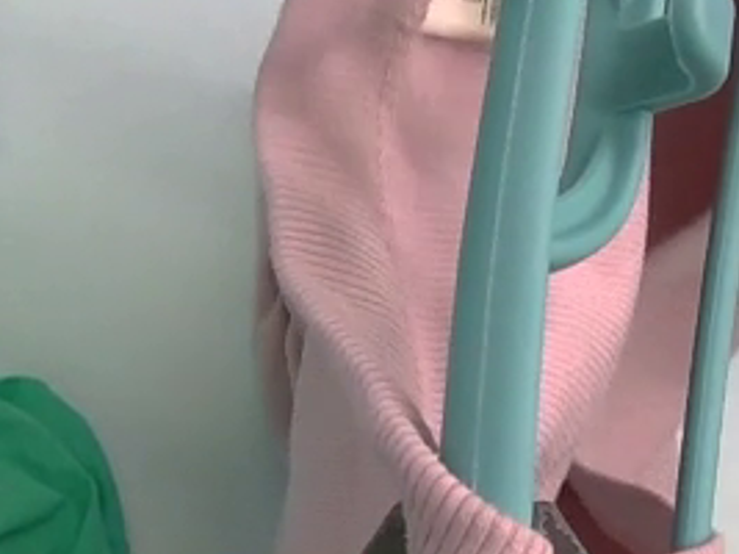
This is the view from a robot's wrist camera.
Tell me the distance between the surface at (48, 333) and the surface at (242, 414).
Answer:
About 7.7 centimeters apart.
checking depth order, the surface at (460, 549) or the surface at (242, 414) nearer the camera?
Answer:
It looks like the surface at (460, 549) is nearer.
Give me the depth of the surface at (419, 483).
Answer:
It's roughly 10.4 centimeters from the lens.
For this image, determine the depth of the surface at (125, 258).
Answer:
Close to 42.6 centimeters.
